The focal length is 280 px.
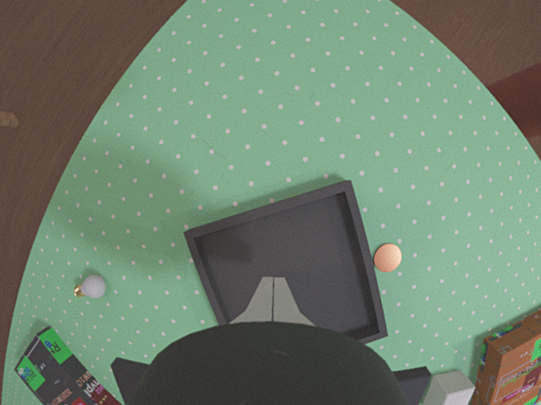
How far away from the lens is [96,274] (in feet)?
0.727

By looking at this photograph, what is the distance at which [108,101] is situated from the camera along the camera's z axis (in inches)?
8.19

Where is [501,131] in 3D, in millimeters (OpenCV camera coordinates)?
(207, -65, 188)

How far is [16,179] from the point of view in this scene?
3.437 feet

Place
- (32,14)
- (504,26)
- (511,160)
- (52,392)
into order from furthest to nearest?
(32,14) > (504,26) > (52,392) > (511,160)

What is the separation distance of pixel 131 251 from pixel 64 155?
1.159 m

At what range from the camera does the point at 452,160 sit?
0.636 feet

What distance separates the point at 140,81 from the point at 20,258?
1582mm

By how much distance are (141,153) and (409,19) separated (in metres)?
0.254

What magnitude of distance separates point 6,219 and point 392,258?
178.7 cm

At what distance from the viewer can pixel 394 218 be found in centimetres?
20.1

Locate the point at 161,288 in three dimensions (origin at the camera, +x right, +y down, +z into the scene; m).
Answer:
(-0.092, 0.072, 0.218)

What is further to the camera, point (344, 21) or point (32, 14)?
point (32, 14)

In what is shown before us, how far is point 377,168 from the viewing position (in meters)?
0.199

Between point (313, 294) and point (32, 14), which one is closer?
point (313, 294)

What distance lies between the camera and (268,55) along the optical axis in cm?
19.7

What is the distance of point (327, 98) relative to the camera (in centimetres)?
19.7
